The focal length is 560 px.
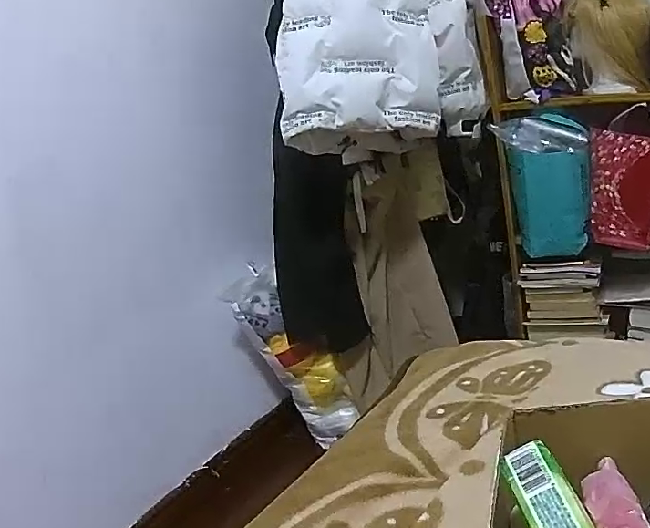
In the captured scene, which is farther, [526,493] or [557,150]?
[557,150]

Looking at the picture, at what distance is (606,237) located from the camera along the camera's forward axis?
1.095 m

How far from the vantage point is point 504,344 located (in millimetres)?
752

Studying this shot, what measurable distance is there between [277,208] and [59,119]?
538 millimetres

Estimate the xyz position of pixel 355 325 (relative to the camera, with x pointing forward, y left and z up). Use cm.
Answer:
(129.5, -7.0, -14.0)

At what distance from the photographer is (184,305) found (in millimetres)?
1280

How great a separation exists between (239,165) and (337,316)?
1.535ft

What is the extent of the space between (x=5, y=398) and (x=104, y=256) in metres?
0.350

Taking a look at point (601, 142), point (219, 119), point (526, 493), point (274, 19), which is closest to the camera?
point (526, 493)

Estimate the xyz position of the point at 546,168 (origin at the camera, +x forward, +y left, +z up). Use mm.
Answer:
(1125, -455, 217)

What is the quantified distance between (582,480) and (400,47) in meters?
0.867

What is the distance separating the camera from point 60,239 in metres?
1.062

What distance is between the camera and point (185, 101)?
1292 mm

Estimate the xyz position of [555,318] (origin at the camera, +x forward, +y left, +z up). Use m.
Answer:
(1.234, -0.536, -0.120)

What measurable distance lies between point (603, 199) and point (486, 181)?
1.154 feet

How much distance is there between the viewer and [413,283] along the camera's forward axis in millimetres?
1301

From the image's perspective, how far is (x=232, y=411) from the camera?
1373 mm

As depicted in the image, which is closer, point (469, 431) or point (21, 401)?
point (469, 431)

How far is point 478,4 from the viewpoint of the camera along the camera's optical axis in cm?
117.5

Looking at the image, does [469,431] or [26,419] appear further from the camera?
[26,419]

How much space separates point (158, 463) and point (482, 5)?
125.6 cm

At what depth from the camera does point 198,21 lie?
131.1 centimetres

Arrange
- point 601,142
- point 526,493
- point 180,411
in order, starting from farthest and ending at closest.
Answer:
point 180,411, point 601,142, point 526,493
